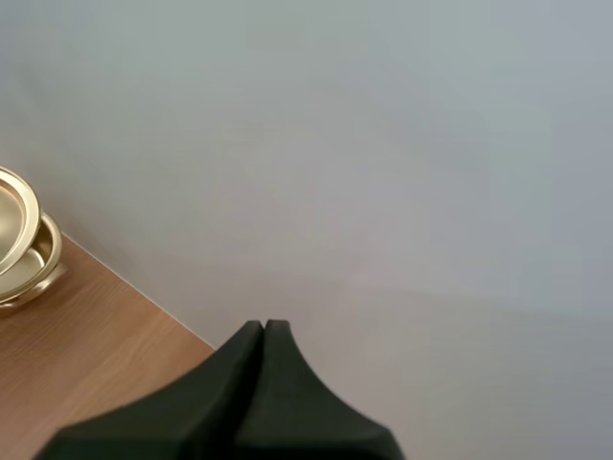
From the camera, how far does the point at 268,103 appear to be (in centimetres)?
27.3

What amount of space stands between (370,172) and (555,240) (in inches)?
5.04

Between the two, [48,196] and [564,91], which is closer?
[564,91]

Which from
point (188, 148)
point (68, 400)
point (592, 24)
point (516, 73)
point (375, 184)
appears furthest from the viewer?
point (68, 400)

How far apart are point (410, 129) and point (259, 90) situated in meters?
0.11

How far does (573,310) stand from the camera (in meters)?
0.26

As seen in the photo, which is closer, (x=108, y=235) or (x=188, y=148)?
(x=188, y=148)

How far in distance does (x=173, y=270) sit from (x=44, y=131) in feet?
0.72

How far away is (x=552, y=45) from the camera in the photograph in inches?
7.31

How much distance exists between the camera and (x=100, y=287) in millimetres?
532

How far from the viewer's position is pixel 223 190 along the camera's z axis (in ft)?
1.13

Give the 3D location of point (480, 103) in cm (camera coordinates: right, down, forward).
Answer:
(9.9, -7.6, 21.3)

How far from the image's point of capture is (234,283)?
42.2 centimetres

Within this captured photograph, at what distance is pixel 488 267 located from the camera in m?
0.27

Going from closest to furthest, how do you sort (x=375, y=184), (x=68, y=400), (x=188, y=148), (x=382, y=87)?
(x=382, y=87) → (x=375, y=184) → (x=188, y=148) → (x=68, y=400)

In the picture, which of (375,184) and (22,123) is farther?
(22,123)

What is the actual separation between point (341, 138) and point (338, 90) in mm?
33

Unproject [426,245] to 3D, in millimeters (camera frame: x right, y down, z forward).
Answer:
(89, 9, 280)

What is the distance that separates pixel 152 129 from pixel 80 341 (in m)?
0.31

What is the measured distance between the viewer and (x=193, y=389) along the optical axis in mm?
69

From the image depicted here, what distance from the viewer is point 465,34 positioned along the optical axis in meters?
0.20

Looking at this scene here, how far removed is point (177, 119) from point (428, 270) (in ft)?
0.81

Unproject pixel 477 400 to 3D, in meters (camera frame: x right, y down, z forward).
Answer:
(0.158, 0.156, 0.346)
